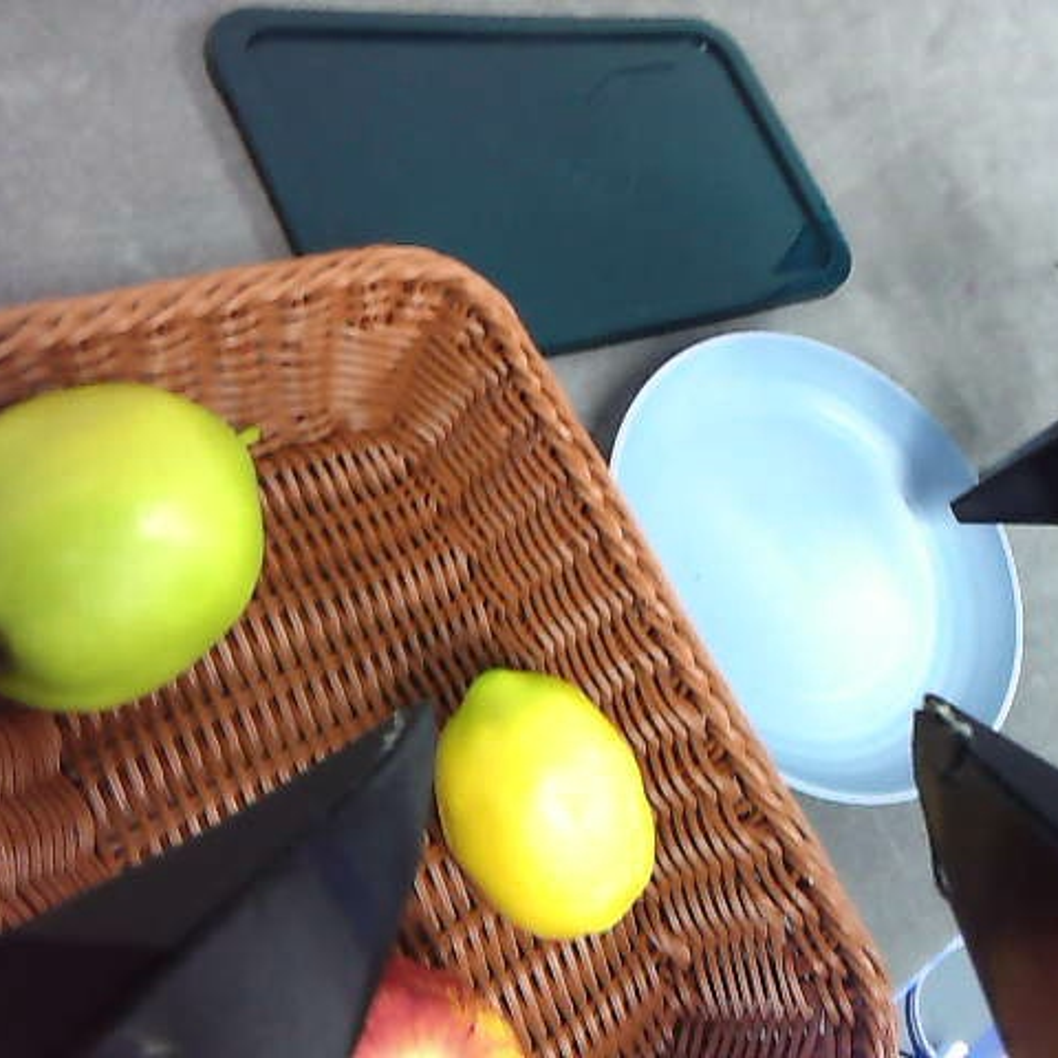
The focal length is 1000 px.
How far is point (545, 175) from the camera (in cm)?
44.2
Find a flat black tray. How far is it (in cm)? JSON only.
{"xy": [532, 166], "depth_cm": 44.0}
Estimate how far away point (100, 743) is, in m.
0.269
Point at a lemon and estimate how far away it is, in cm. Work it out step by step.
Position in the image: (541, 801)
Edge pixels: (452, 715), (637, 900)
Size in pixels = √((637 − 452)² + (900 − 715)²) = 262 px
True size ≈ 7.2 cm
Depth = focal length × true size / size in pixels = 1000 × 7.2 / 262 = 27.5 cm
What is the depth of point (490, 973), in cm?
29.6
